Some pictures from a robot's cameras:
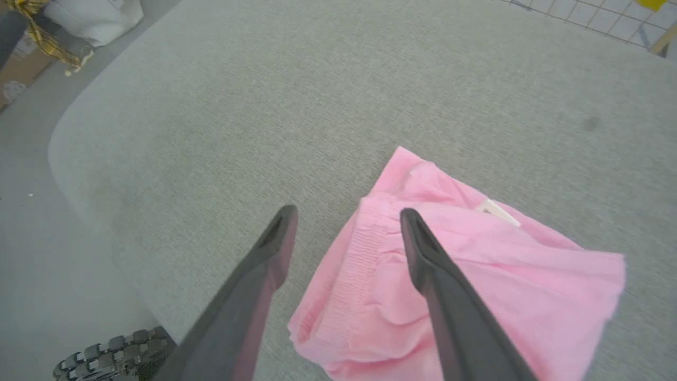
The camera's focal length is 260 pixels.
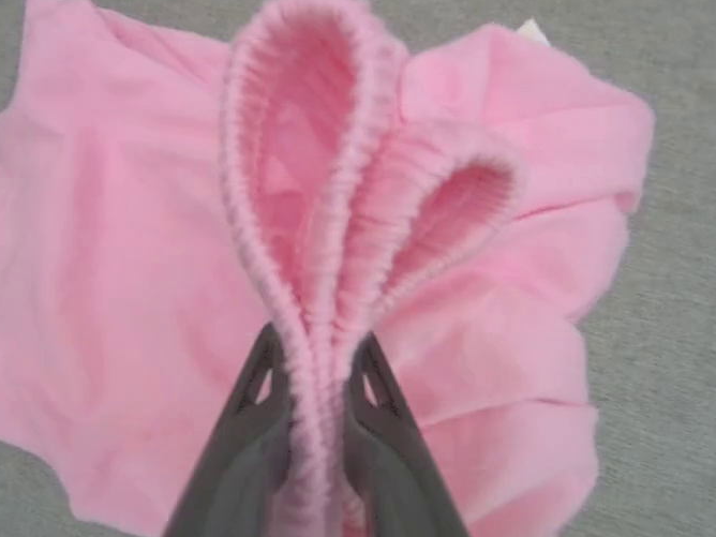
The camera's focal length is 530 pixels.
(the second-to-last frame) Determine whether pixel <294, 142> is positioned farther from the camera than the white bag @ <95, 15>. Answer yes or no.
no

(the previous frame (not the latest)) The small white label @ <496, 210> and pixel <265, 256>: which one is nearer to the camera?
pixel <265, 256>

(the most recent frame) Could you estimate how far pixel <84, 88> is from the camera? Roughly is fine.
176mm

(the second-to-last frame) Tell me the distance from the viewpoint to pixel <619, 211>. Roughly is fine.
176mm

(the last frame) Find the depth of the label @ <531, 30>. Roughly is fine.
197mm

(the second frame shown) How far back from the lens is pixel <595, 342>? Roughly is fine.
175mm

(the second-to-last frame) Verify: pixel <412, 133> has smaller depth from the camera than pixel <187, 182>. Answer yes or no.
yes

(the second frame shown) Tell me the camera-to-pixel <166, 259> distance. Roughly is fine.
176mm

